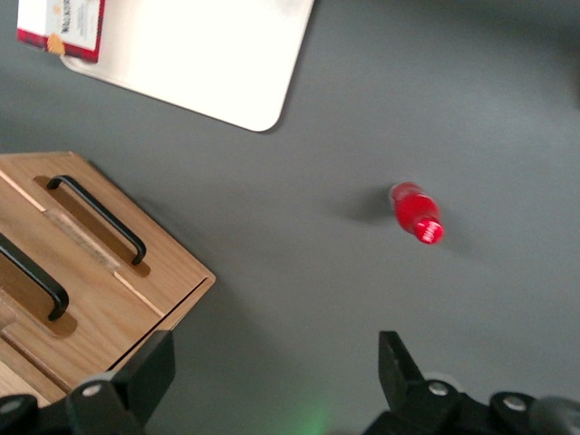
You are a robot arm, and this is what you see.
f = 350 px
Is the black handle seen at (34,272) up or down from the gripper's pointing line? down
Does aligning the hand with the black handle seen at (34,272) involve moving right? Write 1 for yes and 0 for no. 0
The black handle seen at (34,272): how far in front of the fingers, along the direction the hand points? 19.0 cm
